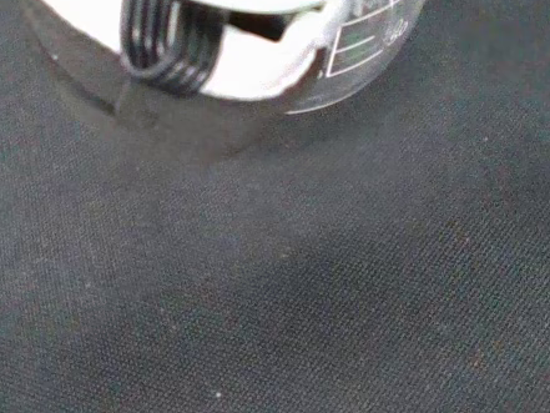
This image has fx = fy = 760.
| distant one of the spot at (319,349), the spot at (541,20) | the spot at (541,20) |
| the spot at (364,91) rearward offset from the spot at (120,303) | 2.6 centimetres |
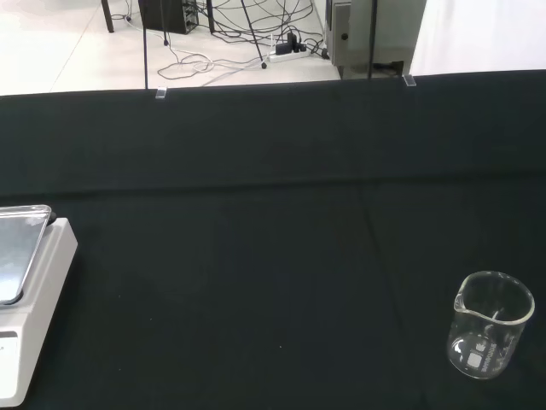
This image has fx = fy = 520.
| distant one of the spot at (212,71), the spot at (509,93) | the spot at (212,71) |
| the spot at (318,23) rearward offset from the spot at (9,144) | 210.9 centimetres |
